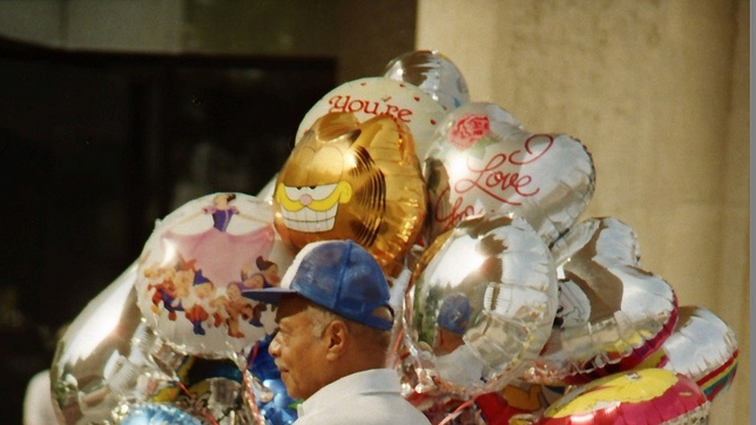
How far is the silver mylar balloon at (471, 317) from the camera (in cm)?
706.5
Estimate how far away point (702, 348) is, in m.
7.797
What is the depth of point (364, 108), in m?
7.932
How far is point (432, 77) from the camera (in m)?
8.367
